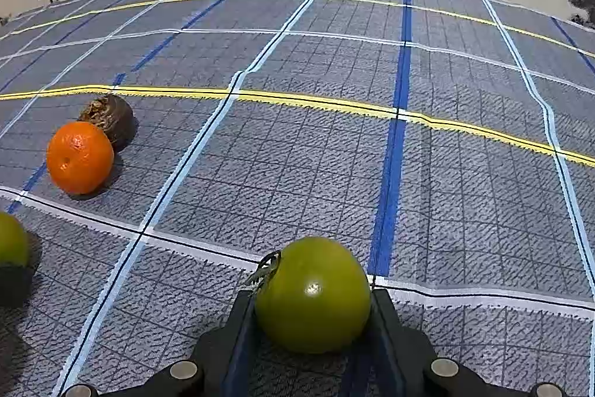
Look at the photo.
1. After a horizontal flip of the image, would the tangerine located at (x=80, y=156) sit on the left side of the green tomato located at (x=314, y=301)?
no
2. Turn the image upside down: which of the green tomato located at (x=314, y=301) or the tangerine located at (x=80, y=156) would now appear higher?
the green tomato
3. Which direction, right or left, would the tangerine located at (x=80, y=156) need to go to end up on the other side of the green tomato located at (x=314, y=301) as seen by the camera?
right
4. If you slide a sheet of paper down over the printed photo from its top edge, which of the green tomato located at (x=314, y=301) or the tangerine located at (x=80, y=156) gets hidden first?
the tangerine
